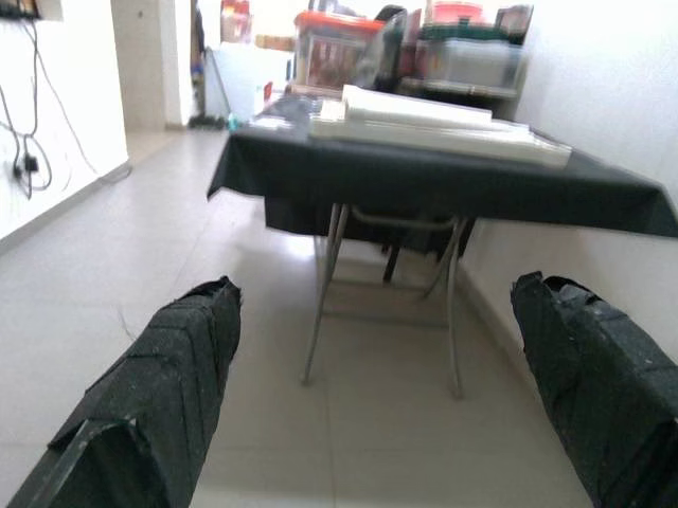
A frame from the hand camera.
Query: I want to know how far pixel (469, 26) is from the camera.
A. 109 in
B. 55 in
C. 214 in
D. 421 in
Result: B
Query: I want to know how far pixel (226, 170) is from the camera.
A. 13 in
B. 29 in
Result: B
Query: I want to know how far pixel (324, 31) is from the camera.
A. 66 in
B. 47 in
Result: A
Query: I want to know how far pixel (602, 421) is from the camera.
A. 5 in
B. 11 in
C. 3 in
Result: C
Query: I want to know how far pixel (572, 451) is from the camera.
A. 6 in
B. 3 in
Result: B
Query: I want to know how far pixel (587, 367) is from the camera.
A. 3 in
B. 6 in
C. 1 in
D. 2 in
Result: A
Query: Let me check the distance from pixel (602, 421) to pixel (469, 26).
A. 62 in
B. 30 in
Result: A
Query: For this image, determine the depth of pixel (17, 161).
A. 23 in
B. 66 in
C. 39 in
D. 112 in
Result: B
